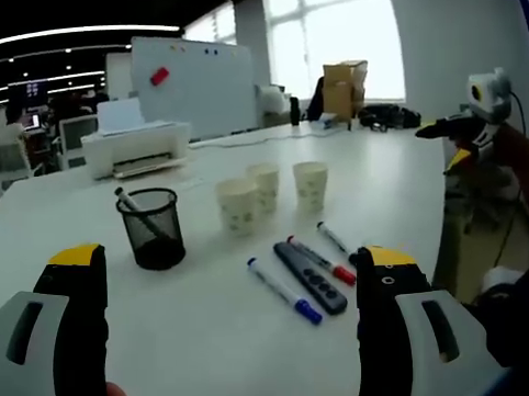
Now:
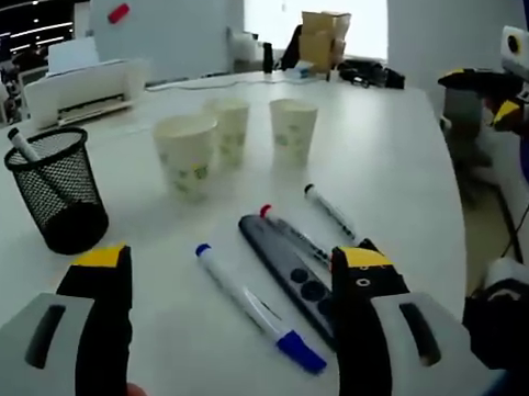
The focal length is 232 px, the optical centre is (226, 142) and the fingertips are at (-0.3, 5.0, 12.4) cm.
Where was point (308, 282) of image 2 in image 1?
[313, 275]
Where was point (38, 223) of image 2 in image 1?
[136, 250]
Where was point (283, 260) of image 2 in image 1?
[300, 264]
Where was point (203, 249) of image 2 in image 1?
[252, 261]
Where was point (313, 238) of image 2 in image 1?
[320, 253]
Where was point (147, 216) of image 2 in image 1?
[212, 246]
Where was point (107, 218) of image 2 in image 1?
[184, 248]
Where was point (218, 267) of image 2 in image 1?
[263, 270]
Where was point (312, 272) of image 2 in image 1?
[316, 271]
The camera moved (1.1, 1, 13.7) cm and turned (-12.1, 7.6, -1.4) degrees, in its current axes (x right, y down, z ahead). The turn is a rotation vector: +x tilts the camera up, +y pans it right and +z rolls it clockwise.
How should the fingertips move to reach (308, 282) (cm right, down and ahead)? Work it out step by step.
Same point in image 1: (313, 275)
Lens distortion: too large to triangulate
Estimated depth ≈ 13.2 cm
Right of the camera ≈ 5.7 cm
Down from the camera ≈ 9.7 cm
Offset = (right, down, depth) - fingertips = (5.7, 9.7, 13.2) - (-0.3, 5.0, 12.4) = (6.0, 4.7, 0.8) cm
Between the fingers? no
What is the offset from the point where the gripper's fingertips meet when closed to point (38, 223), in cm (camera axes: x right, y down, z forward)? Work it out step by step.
Same point in image 1: (136, 250)
Lens distortion: too large to triangulate
Estimated depth ≈ 14.8 cm
Right of the camera ≈ -17.0 cm
Down from the camera ≈ 7.3 cm
Offset = (right, down, depth) - fingertips = (-17.0, 7.3, 14.8) - (-0.3, 5.0, 12.4) = (-16.7, 2.3, 2.4) cm
Between the fingers? no
